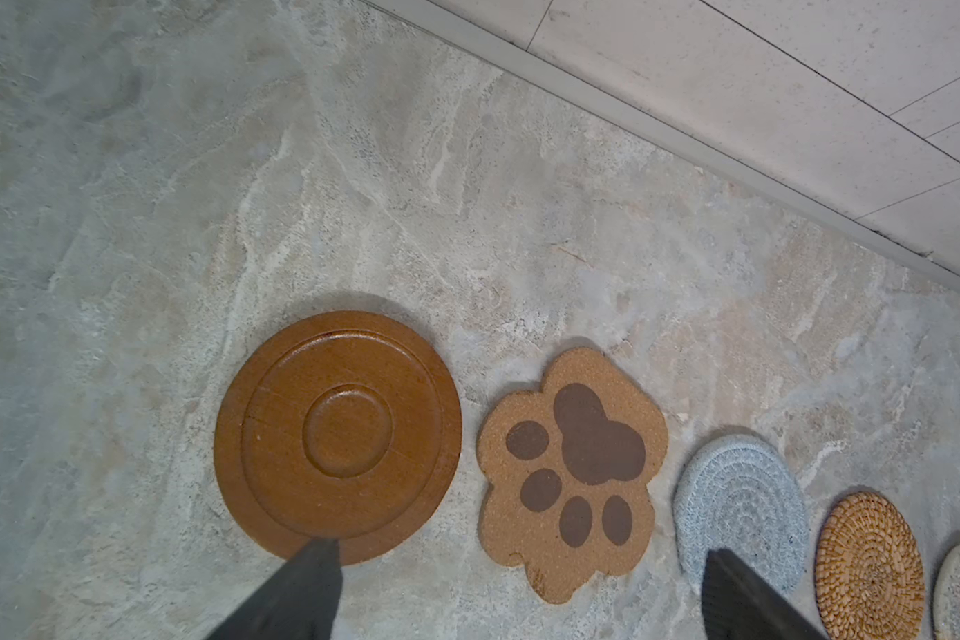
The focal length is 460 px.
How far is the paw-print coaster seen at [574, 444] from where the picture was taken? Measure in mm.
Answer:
Roughly 266 mm from the viewpoint.
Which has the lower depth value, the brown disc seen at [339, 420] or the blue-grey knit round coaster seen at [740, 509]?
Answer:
The brown disc, I think.
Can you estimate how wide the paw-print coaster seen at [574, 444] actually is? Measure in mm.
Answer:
It's about 119 mm across.
